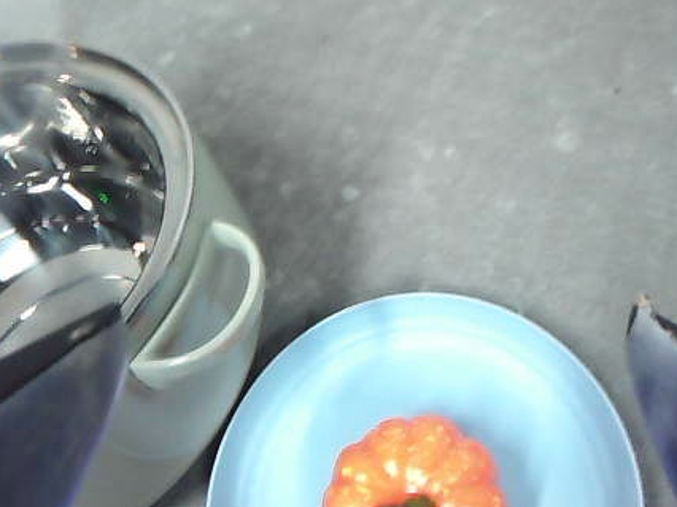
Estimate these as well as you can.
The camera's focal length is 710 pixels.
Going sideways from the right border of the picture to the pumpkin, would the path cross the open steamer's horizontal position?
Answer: no
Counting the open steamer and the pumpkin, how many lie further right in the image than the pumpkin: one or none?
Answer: none
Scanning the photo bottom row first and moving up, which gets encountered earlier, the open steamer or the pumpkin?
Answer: the pumpkin
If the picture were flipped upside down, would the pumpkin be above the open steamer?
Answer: yes
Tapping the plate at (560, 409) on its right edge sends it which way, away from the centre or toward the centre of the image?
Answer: toward the centre
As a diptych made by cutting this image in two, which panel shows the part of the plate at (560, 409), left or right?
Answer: right
